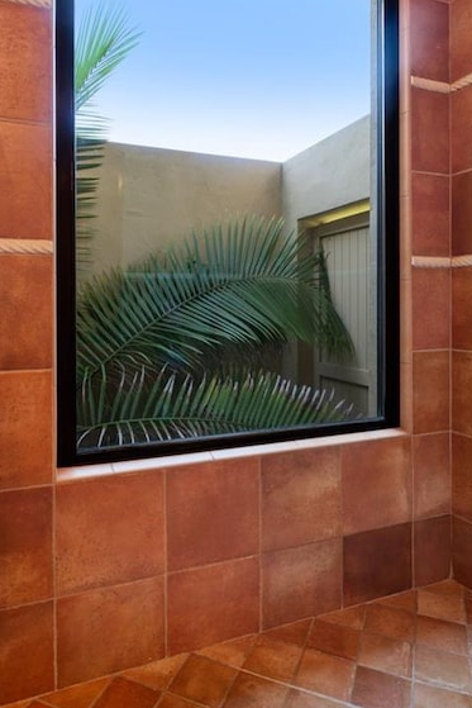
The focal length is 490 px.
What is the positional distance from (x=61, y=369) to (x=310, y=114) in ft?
3.94

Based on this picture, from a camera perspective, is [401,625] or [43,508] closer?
[43,508]

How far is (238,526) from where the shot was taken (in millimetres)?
1552

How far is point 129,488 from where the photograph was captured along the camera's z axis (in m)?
1.41

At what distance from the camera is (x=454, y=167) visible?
175cm

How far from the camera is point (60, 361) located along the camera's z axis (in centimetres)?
139

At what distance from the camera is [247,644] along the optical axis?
5.13ft

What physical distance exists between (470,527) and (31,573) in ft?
4.78

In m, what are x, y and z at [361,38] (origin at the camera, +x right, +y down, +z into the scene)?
(0.46, -1.18, 1.72)

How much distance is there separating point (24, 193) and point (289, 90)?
97 centimetres

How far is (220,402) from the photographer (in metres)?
1.62

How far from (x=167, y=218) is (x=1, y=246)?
1.64ft

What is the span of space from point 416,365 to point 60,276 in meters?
1.25

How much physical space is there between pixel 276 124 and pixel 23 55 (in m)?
0.81

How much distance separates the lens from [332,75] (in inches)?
66.7

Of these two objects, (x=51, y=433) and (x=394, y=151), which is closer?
(x=51, y=433)

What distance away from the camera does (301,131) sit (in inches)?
64.9

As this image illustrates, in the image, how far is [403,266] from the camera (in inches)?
69.6

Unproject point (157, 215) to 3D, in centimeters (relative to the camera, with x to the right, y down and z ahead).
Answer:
(-25, -44, 149)

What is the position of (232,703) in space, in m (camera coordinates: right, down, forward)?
(-0.01, 0.88, 1.34)

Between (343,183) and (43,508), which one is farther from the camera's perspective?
(343,183)
